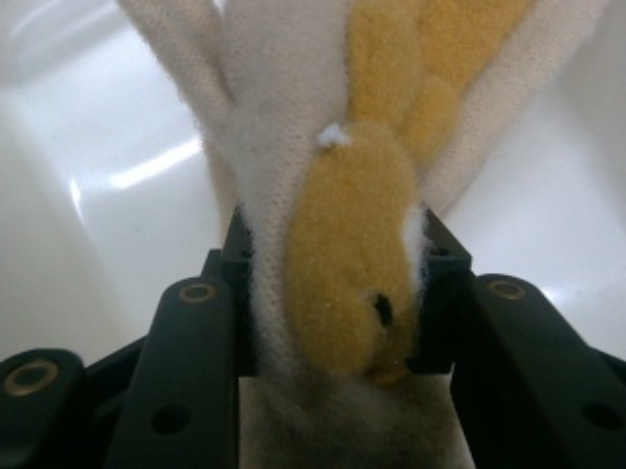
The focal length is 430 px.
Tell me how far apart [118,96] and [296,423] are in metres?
0.139

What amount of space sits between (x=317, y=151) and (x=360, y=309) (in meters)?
0.031

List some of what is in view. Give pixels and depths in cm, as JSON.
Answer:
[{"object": "glove", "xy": [343, 225], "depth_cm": 7.9}]

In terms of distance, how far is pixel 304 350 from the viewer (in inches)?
3.07

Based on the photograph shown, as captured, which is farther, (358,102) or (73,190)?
(73,190)

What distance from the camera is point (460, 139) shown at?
0.105 meters

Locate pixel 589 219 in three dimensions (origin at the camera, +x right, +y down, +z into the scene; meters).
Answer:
(0.105, -0.006, 0.164)

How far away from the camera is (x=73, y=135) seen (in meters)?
0.158

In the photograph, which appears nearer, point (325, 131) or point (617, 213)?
point (325, 131)

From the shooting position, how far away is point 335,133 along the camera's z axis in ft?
0.271

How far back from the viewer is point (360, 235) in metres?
0.079

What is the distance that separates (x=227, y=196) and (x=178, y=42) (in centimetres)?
7.2

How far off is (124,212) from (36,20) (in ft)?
0.271

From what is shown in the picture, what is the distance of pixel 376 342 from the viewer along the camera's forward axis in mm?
79

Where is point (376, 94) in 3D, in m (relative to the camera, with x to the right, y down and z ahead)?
(0.013, -0.029, 0.088)

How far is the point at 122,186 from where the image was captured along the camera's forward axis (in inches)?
6.21

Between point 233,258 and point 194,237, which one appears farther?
point 194,237

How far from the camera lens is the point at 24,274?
0.476ft
